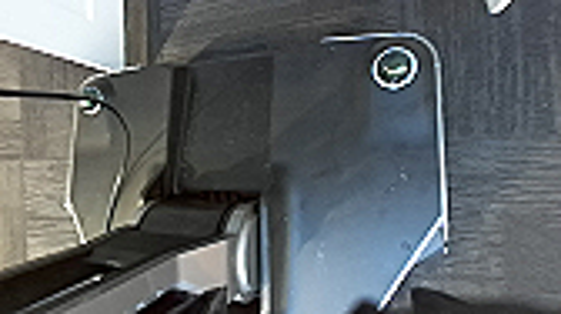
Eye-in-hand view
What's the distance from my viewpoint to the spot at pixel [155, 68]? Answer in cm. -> Around 54.1 cm
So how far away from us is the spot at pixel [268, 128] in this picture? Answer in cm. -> Around 48.8 cm
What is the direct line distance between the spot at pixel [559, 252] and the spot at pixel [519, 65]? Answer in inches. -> Around 14.7 in
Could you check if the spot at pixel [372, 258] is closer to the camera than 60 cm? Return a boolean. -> True
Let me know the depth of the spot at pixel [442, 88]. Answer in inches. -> Around 24.4 in
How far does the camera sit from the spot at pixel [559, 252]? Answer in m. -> Around 0.565 m
